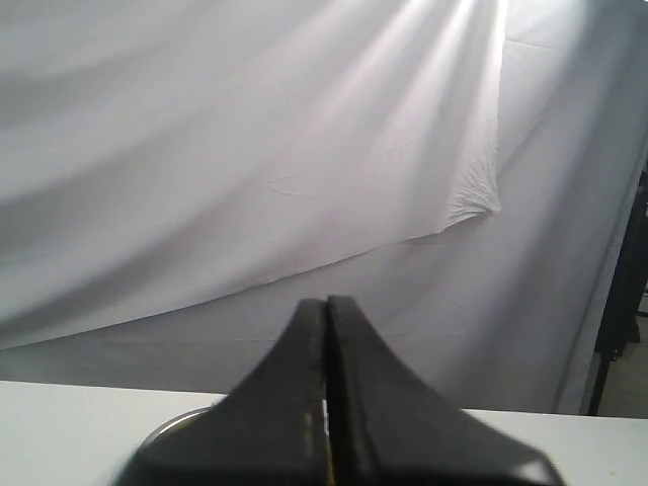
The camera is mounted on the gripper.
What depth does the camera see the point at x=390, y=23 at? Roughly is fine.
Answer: 99 centimetres.
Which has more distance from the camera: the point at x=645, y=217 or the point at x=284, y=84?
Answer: The point at x=645, y=217.
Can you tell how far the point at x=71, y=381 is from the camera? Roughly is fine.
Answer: 112 centimetres.
